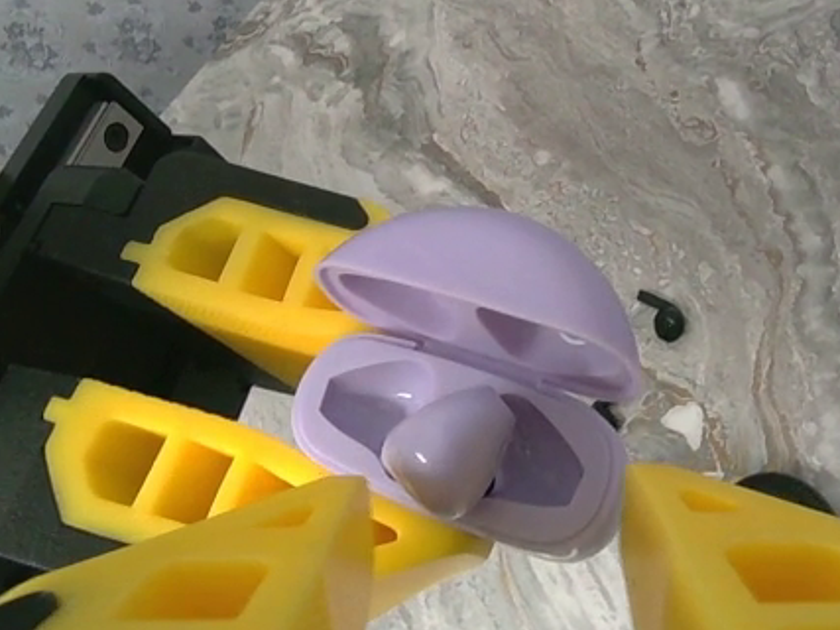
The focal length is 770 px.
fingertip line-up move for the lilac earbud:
Left 0.007 meters, then up 0.005 meters.
